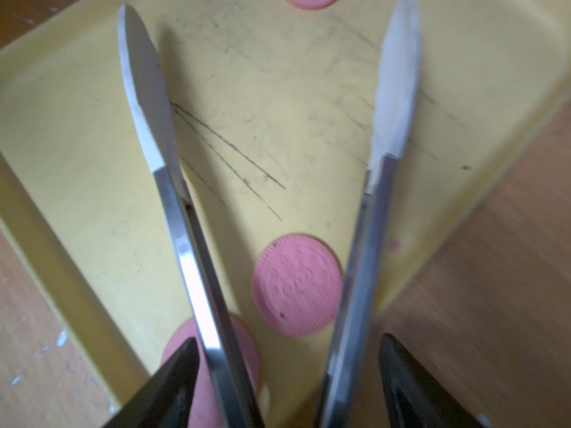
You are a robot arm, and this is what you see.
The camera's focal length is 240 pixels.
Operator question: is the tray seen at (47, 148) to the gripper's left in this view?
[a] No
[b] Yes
[b]
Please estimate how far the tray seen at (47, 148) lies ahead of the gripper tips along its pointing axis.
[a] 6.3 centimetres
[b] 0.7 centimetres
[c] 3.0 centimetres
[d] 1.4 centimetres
[a]
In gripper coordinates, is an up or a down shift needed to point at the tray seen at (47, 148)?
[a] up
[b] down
[a]
